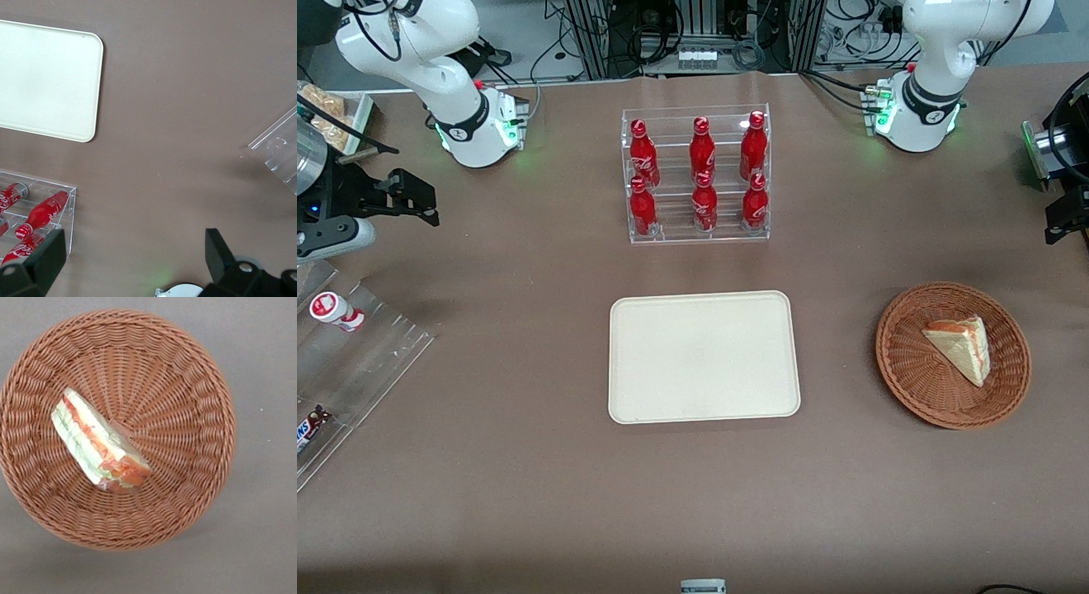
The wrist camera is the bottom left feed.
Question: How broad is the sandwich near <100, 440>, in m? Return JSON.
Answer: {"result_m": 0.057}

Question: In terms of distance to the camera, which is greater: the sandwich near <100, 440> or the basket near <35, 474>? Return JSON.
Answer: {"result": "basket"}

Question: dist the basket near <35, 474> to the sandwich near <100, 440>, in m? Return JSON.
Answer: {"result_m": 0.134}

